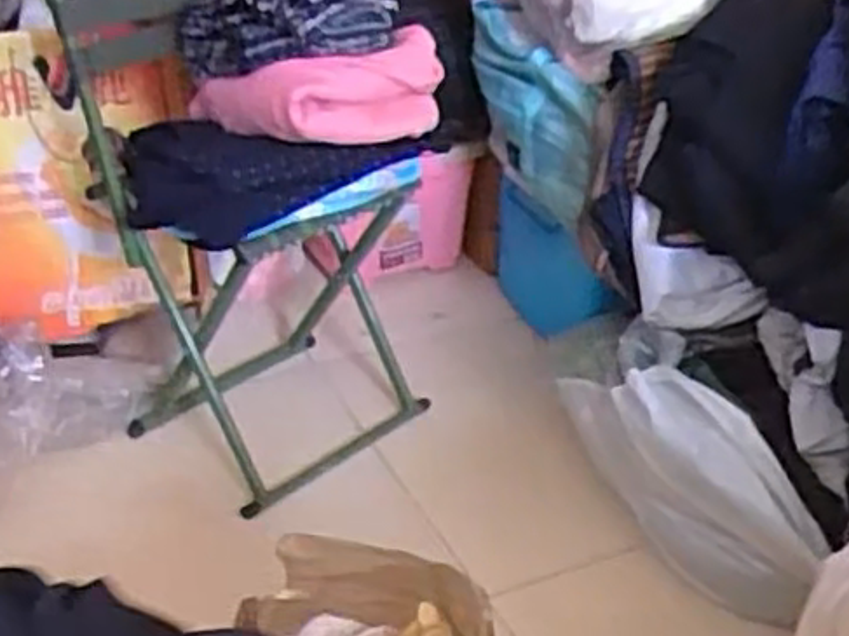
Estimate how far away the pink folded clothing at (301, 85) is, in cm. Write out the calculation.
Edge pixels: (190, 112), (435, 45)
Real size: about 30.2 cm
Apparent size = sqrt((435 - 190)^2 + (112 - 45)^2) = 254 px
Focal length: about 1110 px
Distance = focal length * real size / apparent size = 1110 * 30.2 / 254 = 132.0 cm
